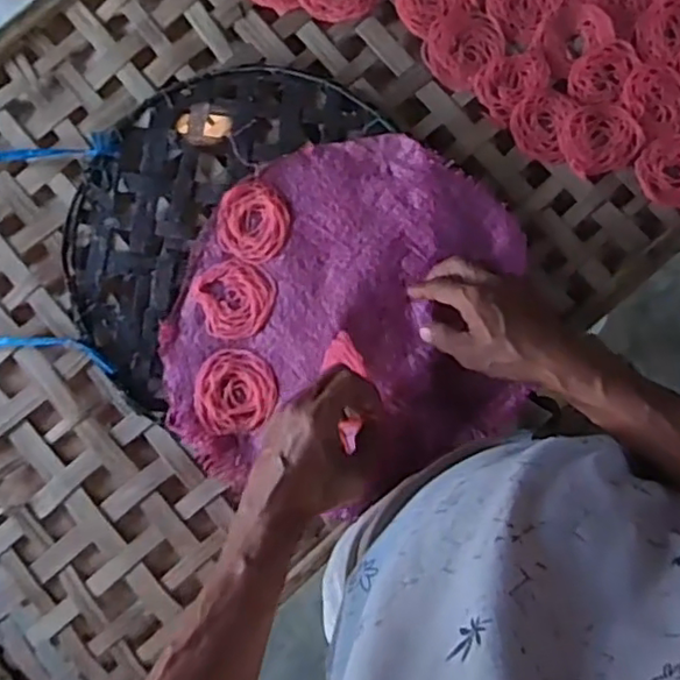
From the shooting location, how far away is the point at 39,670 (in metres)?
0.697

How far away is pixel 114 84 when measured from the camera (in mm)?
677

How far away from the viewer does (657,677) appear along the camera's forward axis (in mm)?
271

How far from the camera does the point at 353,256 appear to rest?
0.633 metres

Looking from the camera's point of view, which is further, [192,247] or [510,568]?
[192,247]

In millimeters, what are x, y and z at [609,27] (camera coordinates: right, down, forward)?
(257, -299, 607)

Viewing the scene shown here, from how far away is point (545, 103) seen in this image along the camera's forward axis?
2.028 ft

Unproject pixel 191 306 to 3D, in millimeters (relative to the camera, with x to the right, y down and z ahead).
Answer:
(-138, -34, 670)

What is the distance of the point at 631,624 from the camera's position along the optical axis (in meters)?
0.316

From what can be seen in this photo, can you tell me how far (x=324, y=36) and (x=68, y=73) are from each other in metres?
0.253

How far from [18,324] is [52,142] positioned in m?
0.178

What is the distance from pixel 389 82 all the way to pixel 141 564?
20.10 inches

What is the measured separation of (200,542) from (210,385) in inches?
5.80

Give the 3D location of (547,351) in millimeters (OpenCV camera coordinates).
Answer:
(154, 7, 499)

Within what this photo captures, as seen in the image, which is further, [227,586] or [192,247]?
[192,247]

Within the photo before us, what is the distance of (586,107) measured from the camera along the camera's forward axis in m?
0.612

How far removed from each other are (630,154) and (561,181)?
0.069 metres

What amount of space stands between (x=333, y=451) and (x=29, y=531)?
13.51 inches

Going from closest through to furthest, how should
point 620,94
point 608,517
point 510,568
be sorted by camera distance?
1. point 510,568
2. point 608,517
3. point 620,94

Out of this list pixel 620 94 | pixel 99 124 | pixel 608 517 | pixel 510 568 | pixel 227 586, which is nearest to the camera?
pixel 510 568

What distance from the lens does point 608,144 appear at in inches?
24.00

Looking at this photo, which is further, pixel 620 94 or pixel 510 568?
pixel 620 94

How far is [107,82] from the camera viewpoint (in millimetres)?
677
